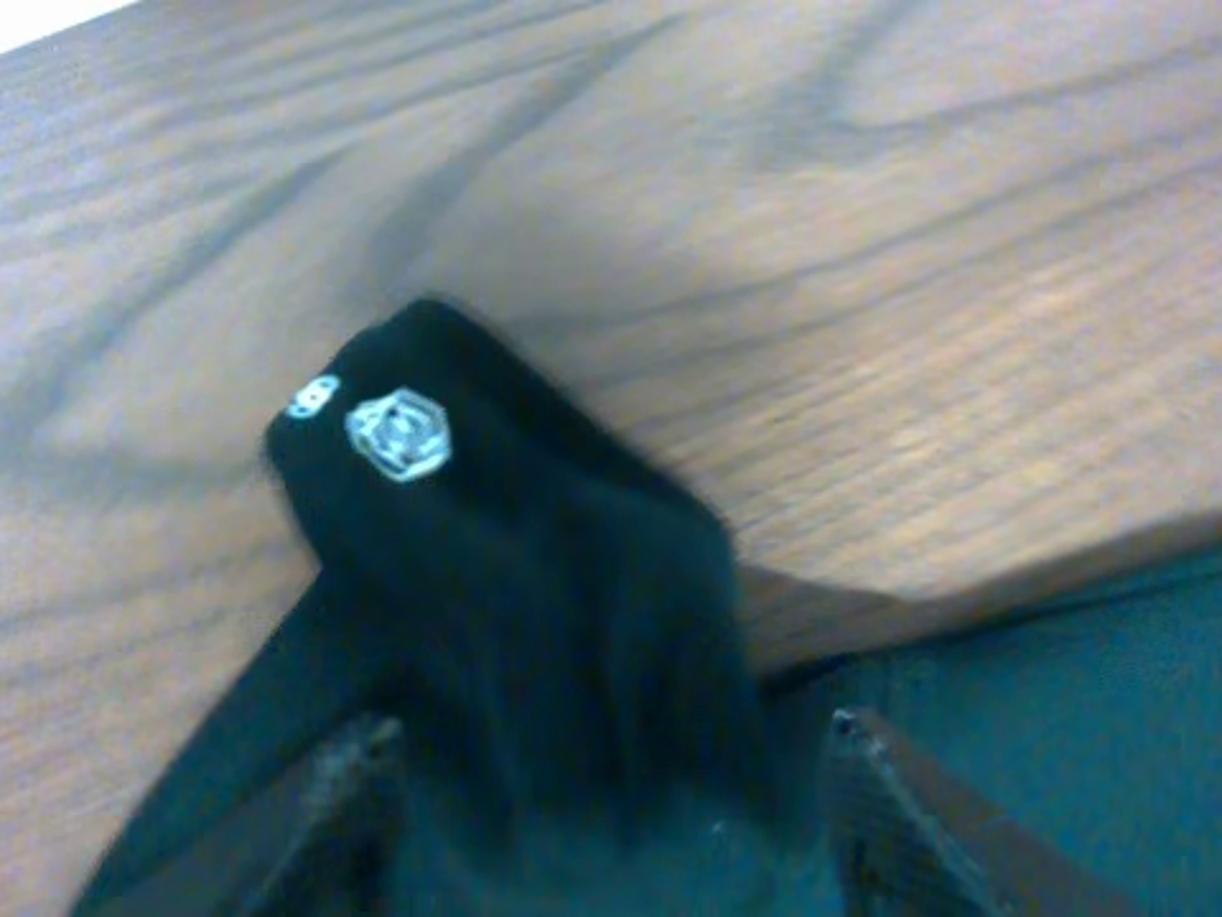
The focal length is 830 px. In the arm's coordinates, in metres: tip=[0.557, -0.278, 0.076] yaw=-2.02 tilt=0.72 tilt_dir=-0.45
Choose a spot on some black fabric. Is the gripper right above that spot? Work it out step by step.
Black fabric: pixel (512, 615)
Going straight down, the gripper lands at: (609, 727)
Gap right in the picture ≈ -0.018 m
Gap up in the picture ≈ 0.020 m
Picture right, in the arm's axes = (cos(yaw), sin(yaw)) = (cos(-2.02), sin(-2.02)) = (-0.434, -0.901)
Picture up, in the arm's axes = (-sin(yaw), cos(yaw)) = (0.901, -0.434)
Move = gap right × picture right + gap up × picture up = -0.018 × (-0.434, -0.901) + 0.020 × (0.901, -0.434) = (0.026, 0.008) m
Goal = tip + move = (0.557, -0.278) + (0.026, 0.008) = (0.583, -0.270) m
Distance to move = √(0.026² + 0.008²) = 0.027 m
Lined up (within 0.02 m)? 0.027 ≥ 0.02, so no
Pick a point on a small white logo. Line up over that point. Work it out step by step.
Small white logo: pixel (398, 431)
Going straight down, the gripper lands at: (609, 727)
Gap right in the picture ≈ -0.044 m
Gap up in the picture ≈ 0.057 m
Picture right, in the arm's axes = (cos(yaw), sin(yaw)) = (cos(-2.02), sin(-2.02)) = (-0.434, -0.901)
Picture up, in the arm's axes = (-sin(yaw), cos(yaw)) = (0.901, -0.434)
Move = gap right × picture right + gap up × picture up = -0.044 × (-0.434, -0.901) + 0.057 × (0.901, -0.434) = (0.070, 0.015) m
Goal = tip + move = (0.557, -0.278) + (0.070, 0.015) = (0.627, -0.263) m
Distance to move = √(0.070² + 0.015²) = 0.072 m
Lined up already (within 0.02 m)? 0.072 ≥ 0.02, so no
